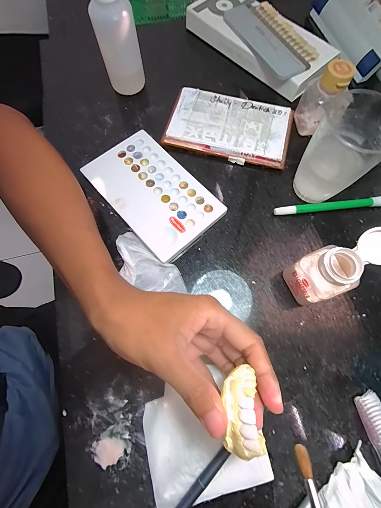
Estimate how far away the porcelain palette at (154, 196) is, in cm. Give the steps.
Edges: (112, 148), (197, 239)
Real size ≈ 14.3 cm
Size in the image = sqrt((197 - 112)^2 + (239 - 148)^2) = 125 px
Focal length ≈ 230 px
Depth = focal length * real size / size in the image = 230 * 14.3 / 125 = 26.3 cm
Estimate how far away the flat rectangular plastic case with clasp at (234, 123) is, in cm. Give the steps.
Edges: (170, 117), (288, 141)
Real size ≈ 15.3 cm
Size in the image = sqrt((288 - 170)^2 + (141 - 117)^2) = 120 px
Depth = focal length * real size / size in the image = 230 * 15.3 / 120 = 29.3 cm
